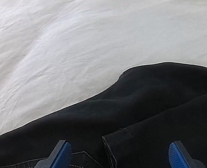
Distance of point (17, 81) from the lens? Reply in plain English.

About 27.1 centimetres.

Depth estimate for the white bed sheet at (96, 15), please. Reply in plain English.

I'd say 35.8 centimetres.

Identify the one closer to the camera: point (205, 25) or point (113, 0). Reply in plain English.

Going with point (205, 25).

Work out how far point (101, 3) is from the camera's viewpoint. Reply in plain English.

Roughly 39.0 centimetres from the viewpoint.

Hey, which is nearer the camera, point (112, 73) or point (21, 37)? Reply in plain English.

Closer: point (112, 73)

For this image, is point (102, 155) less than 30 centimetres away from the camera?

yes

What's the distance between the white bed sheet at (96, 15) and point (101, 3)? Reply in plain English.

Somewhere around 5.6 centimetres.

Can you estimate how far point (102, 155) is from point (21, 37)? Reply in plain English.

Roughly 29.9 centimetres.

